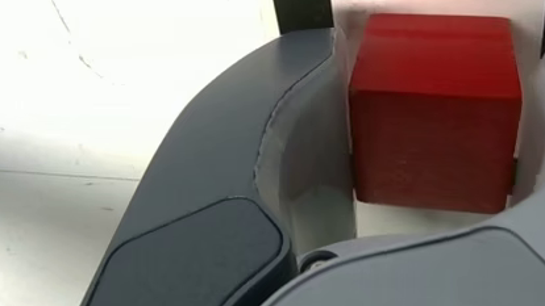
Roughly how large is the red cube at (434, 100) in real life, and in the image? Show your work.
Real size ≈ 5.4 cm
Edge pixels: (431, 207), (438, 15)
Size in the image = sqrt((438 - 431)^2 + (207 - 15)^2) = 192 px
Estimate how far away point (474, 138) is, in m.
0.120
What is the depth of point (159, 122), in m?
0.197
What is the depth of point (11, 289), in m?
0.303
